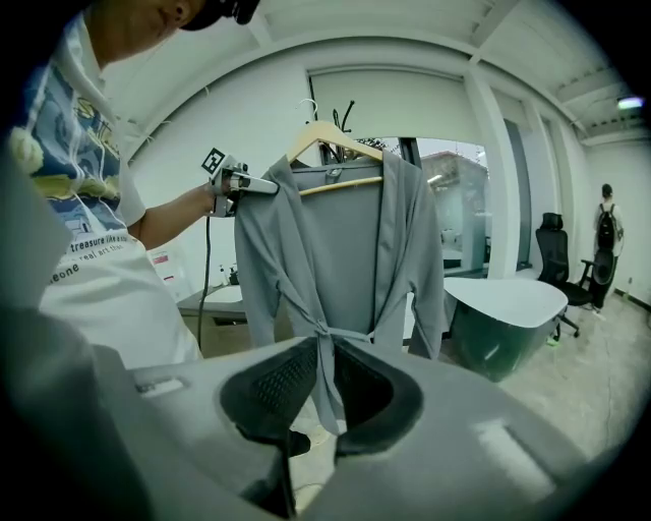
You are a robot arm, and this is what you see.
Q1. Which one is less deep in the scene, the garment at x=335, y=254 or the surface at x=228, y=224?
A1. the garment at x=335, y=254

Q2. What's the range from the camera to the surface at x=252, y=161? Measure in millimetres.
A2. ~940 millimetres

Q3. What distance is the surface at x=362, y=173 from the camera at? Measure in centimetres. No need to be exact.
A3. ~29 centimetres

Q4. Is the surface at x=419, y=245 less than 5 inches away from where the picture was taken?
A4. no

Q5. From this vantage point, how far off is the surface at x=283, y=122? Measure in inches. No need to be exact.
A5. ~34 inches

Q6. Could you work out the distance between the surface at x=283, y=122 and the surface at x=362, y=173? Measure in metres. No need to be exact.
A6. ~1.07 metres

